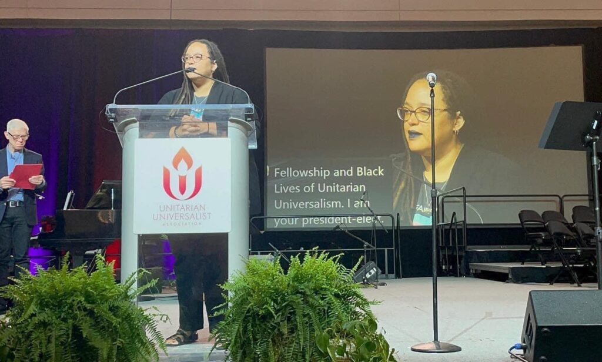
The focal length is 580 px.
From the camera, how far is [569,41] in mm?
9195

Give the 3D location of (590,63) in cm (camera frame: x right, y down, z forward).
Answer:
(455, -184, 905)

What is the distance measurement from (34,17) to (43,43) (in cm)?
53

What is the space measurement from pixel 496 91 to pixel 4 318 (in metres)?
8.44

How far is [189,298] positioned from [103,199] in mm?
3899

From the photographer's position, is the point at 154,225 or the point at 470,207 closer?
the point at 154,225

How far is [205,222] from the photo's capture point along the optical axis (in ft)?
7.00

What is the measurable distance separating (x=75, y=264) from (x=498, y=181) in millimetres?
6252

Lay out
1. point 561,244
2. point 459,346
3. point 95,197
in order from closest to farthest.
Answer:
point 459,346, point 95,197, point 561,244

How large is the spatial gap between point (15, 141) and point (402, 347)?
3830mm

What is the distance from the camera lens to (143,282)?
2184 millimetres

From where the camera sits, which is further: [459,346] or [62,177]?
[62,177]

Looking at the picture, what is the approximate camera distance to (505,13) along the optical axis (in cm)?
934

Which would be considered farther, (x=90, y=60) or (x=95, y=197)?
(x=90, y=60)

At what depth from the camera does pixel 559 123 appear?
3314 mm

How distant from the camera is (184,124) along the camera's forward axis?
2217 mm

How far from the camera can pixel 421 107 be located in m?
8.87

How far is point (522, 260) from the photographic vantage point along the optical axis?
8023 millimetres

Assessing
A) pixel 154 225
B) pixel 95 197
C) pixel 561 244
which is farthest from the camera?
pixel 561 244

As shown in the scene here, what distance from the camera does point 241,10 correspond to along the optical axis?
9156 millimetres

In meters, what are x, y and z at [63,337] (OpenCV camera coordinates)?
(-0.66, 0.44, 1.60)

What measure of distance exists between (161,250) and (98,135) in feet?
22.1

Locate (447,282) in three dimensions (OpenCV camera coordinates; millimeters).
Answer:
(1831, 1271, 7215)
